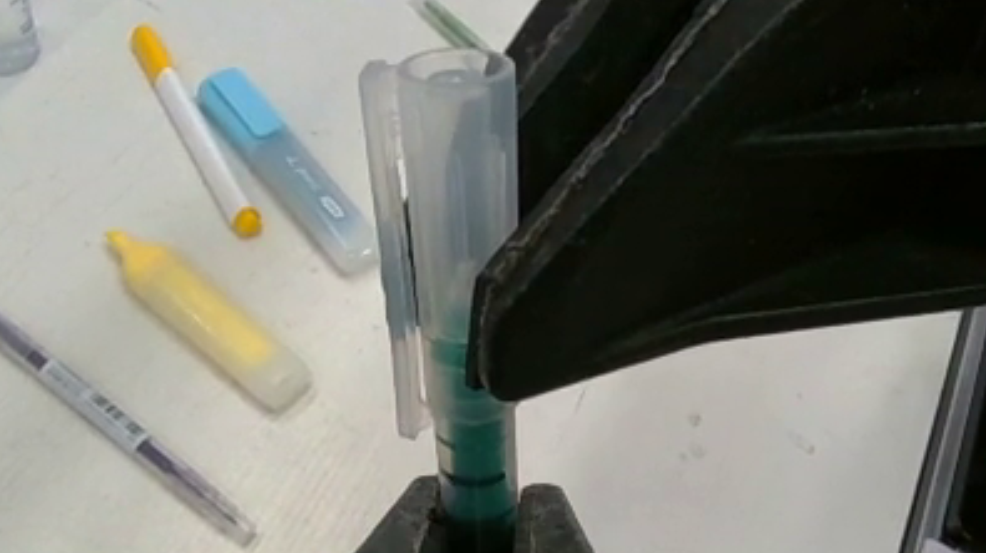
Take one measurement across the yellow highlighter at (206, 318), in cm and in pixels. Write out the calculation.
Physical size: about 10.5 cm
Edge pixels: (107, 233), (298, 397)
Apparent size = sqrt((298 - 107)^2 + (397 - 233)^2) = 252 px
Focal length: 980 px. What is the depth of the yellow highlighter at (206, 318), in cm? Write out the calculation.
Depth = focal length * physical size / apparent size = 980 * 10.5 / 252 = 40.8 cm
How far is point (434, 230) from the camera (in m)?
0.101
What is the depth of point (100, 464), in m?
0.360
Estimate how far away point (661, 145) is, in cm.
9.7
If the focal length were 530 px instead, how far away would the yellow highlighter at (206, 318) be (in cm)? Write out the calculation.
Depth = focal length * physical size / apparent size = 530 * 10.5 / 252 = 22.1 cm
